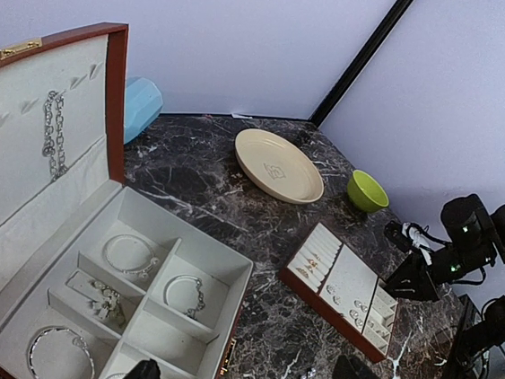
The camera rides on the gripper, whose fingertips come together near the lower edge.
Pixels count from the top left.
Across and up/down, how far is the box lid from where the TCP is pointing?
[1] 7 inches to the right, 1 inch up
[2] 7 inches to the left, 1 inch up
[2] 7 inches to the left, 1 inch up
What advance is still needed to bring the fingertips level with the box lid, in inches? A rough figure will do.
4 inches.
